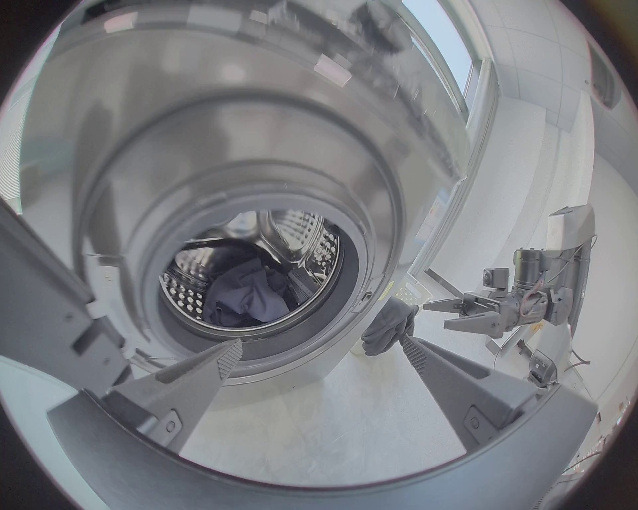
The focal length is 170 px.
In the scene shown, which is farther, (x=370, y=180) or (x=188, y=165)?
(x=370, y=180)

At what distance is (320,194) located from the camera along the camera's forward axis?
155mm

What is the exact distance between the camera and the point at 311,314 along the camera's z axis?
35.9 centimetres

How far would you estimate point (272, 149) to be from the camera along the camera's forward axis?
0.116 meters

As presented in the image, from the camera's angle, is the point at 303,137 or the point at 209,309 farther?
the point at 209,309

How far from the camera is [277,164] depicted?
0.411 ft

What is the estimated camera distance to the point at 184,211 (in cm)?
10.5

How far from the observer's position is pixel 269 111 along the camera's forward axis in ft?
0.317

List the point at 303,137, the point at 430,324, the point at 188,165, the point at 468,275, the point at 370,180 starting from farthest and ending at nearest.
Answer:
the point at 468,275 → the point at 430,324 → the point at 370,180 → the point at 303,137 → the point at 188,165

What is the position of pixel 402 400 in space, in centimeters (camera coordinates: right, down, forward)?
(36.2, 63.0, 55.6)

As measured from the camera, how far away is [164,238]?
0.345 feet

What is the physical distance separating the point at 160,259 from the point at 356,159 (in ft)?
0.644

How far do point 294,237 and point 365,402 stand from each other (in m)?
0.677

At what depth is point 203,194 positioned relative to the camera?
0.107m

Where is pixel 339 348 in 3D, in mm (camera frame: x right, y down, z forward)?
(55, 247, 418)

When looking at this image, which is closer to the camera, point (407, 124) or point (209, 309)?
point (407, 124)

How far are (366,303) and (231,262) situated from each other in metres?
0.381

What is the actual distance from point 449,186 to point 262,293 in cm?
44.5

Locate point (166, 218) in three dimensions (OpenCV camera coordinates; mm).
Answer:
(-113, -26, 101)

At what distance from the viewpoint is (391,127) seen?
0.443ft

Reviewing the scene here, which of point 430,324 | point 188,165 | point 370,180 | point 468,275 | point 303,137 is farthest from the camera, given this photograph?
point 468,275

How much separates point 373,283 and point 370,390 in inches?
22.86

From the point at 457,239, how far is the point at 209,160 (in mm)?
2511
